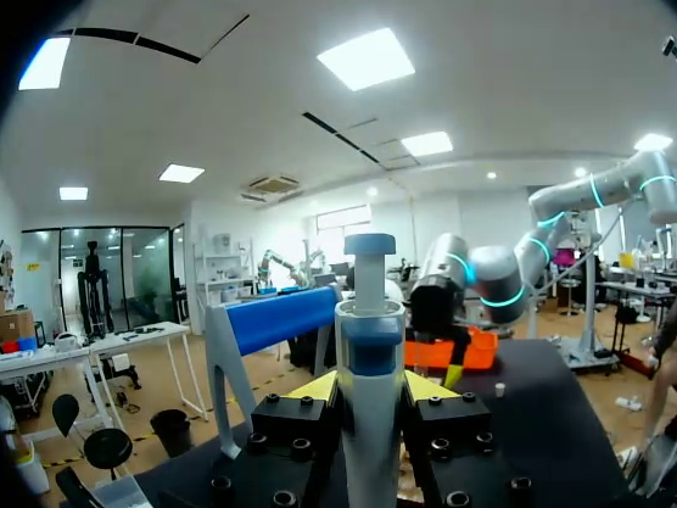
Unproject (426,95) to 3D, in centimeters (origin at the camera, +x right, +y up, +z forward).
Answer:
(80.0, 157.4, 208.0)

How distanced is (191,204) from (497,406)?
17.459 feet

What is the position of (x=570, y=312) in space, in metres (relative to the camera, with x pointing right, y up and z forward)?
(3.864, -0.900, 2.957)

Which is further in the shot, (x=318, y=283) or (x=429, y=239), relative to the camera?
(x=429, y=239)

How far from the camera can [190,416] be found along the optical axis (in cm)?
152.7

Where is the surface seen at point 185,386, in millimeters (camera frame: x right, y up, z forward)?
(-1629, -1298, 2071)

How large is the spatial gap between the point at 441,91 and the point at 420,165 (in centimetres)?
191.1

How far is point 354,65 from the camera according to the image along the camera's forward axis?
1.623 metres

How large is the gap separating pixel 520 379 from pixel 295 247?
6.302 m

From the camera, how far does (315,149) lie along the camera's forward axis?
3261mm

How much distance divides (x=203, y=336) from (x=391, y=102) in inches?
180.74

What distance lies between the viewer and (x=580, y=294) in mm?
2996

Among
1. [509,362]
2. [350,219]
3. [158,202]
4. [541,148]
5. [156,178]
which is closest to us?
[509,362]

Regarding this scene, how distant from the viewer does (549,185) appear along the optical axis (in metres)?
4.032

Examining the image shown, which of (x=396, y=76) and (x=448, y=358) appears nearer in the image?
(x=448, y=358)

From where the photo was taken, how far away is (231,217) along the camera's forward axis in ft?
16.763

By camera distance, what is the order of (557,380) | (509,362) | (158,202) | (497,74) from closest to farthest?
(557,380), (509,362), (497,74), (158,202)

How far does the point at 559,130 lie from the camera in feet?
6.966

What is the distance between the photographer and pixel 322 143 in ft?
10.168

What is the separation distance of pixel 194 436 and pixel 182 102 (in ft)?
8.868

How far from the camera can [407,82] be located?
189.2 cm

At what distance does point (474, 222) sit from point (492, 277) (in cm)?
512.5

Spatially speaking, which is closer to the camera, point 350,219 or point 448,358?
point 448,358
